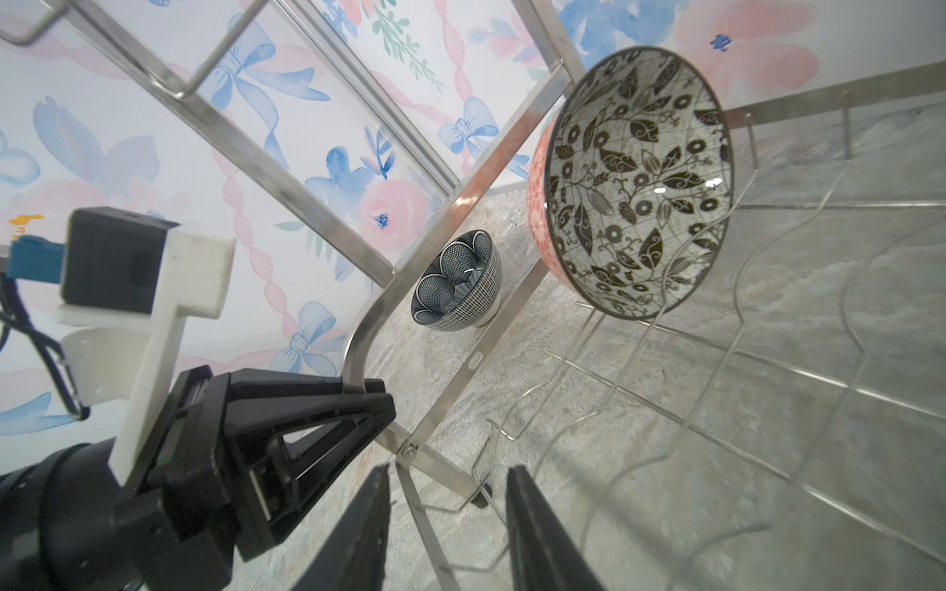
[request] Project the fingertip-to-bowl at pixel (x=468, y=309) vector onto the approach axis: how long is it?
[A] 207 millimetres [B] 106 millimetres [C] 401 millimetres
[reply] A
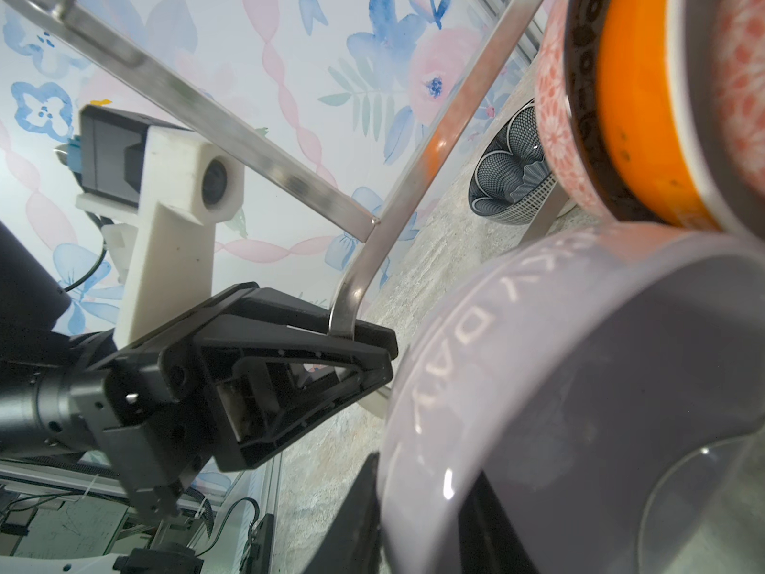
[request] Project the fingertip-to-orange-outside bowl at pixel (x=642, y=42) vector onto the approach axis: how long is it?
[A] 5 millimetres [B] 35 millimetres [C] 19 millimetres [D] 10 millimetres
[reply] B
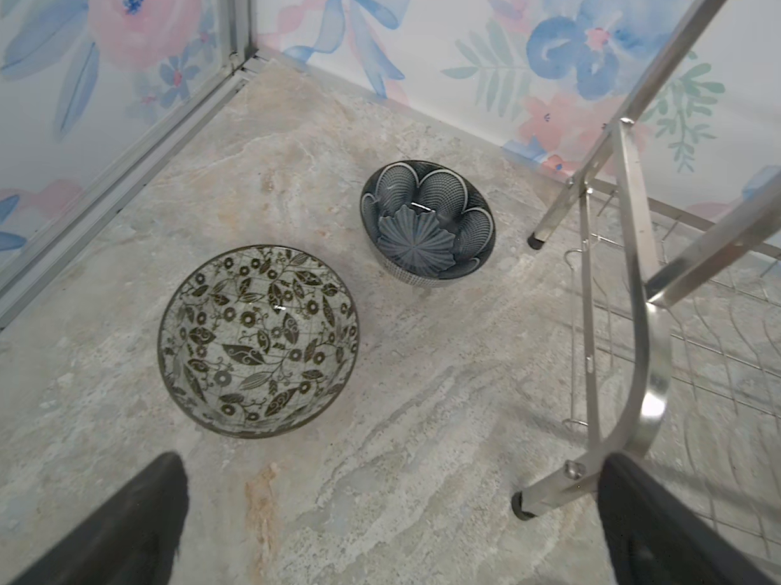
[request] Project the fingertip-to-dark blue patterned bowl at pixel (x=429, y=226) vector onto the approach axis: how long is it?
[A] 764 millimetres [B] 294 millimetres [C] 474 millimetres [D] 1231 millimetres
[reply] B
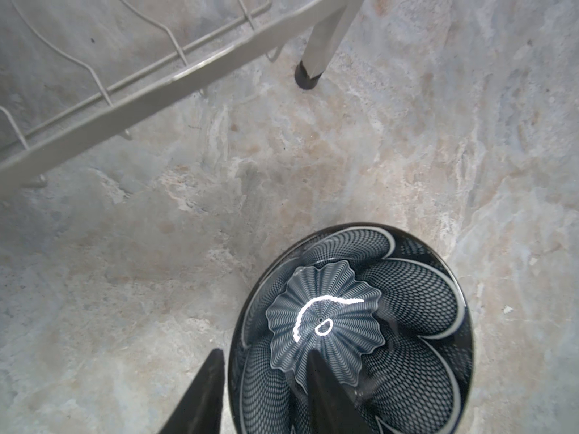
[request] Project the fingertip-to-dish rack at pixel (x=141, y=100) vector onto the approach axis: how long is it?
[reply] 15 millimetres
